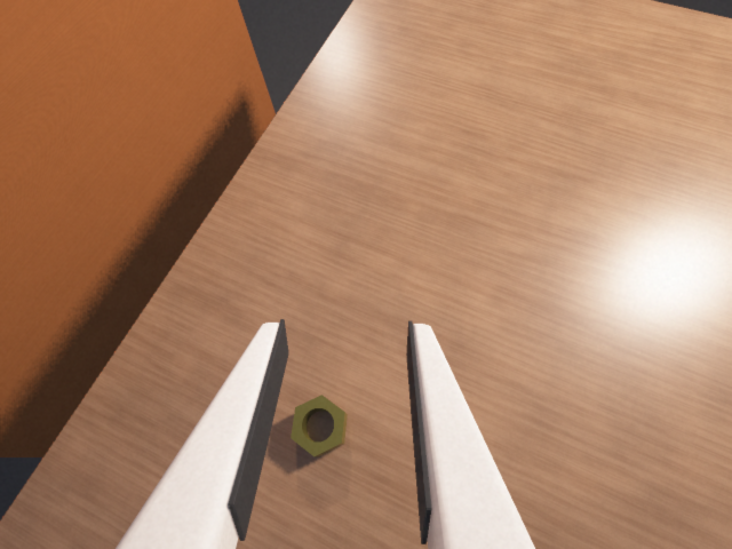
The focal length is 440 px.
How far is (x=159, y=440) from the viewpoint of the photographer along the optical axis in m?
0.353

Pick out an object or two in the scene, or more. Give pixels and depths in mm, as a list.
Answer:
- nut (303, 420): 337 mm

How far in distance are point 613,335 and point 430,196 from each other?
0.659 ft

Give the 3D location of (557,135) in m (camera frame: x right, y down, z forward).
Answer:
(0.195, -0.141, 0.448)

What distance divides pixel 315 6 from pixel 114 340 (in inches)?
47.39

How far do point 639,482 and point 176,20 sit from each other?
841 mm

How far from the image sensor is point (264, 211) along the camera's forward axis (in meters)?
0.433

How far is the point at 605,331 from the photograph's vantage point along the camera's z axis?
1.208ft

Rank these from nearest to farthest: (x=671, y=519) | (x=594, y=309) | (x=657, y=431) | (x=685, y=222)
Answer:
(x=671, y=519) < (x=657, y=431) < (x=594, y=309) < (x=685, y=222)

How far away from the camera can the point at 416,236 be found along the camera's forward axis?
41.2 centimetres

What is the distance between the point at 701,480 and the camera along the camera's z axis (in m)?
0.322

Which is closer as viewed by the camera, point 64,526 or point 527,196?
point 64,526

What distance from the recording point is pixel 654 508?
1.038 feet

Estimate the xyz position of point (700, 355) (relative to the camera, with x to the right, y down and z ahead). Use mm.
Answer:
(270, 65, 356)

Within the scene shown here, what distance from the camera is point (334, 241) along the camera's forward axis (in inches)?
16.34

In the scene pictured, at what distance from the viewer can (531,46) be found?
0.498 meters

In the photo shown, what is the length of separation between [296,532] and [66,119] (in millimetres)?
601

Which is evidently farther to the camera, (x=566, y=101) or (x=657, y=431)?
(x=566, y=101)
